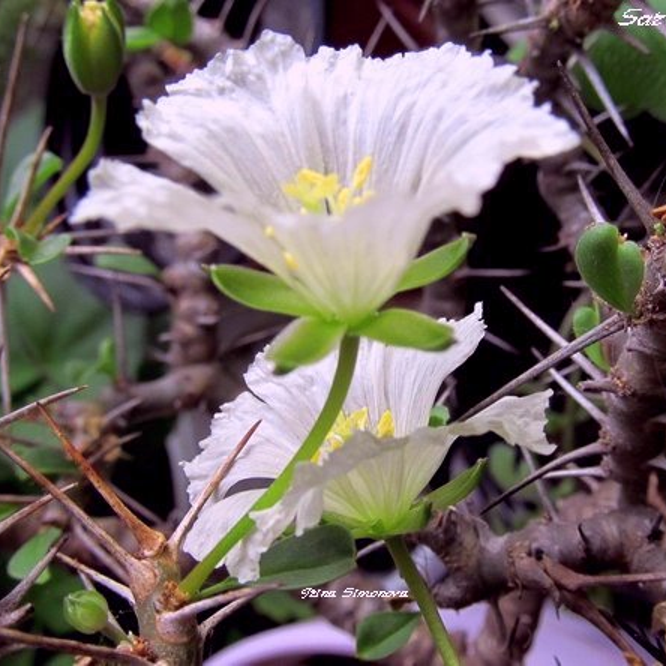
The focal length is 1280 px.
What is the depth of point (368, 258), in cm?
11.6
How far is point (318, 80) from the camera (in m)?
0.136
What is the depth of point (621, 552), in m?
0.168
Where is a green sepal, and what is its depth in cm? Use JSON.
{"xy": [260, 291], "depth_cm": 12.3}
